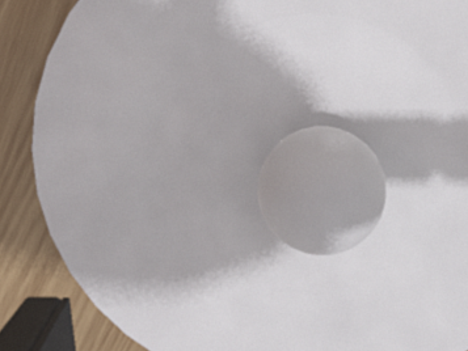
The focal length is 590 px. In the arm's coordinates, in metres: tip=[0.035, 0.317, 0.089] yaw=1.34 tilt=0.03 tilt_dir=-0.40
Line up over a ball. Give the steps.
Ball: pixel (321, 190)
Spot straight below the gripper: (279, 161)
Offset right in the picture ≈ 0.017 m
Offset up in the picture ≈ -0.006 m
Picture right, in the arm's axes = (cos(yaw), sin(yaw)) = (cos(1.34), sin(1.34)) = (0.229, 0.973)
Picture up, in the arm's axes = (-sin(yaw), cos(yaw)) = (-0.973, 0.229)
Move = offset right × picture right + offset up × picture up = 0.017 × (0.229, 0.973) + (-0.006) × (-0.973, 0.229) = (0.010, 0.015) m
New position = tip + move = (0.035, 0.317) + (0.010, 0.015) = (0.045, 0.332) m
Length of the move = √(0.010² + 0.015²) = 0.018 m
Lined up to begin with (within 0.02 m)? 0.018 < 0.02, so yes
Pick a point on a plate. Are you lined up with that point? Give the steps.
Plate: pixel (279, 58)
Spot straight below the gripper: (279, 161)
Offset right in the picture ≈ 0.000 m
Offset up in the picture ≈ 0.034 m
Picture right, in the arm's axes = (cos(yaw), sin(yaw)) = (cos(1.34), sin(1.34)) = (0.229, 0.973)
Picture up, in the arm's axes = (-sin(yaw), cos(yaw)) = (-0.973, 0.229)
Move = offset right × picture right + offset up × picture up = 0.000 × (0.229, 0.973) + 0.034 × (-0.973, 0.229) = (-0.033, 0.008) m
New position = tip + move = (0.035, 0.317) + (-0.033, 0.008) = (0.002, 0.325) m
Length of the move = √((-0.033)² + 0.008²) = 0.034 m
Lined up (within 0.02 m)? 0.034 ≥ 0.02, so no
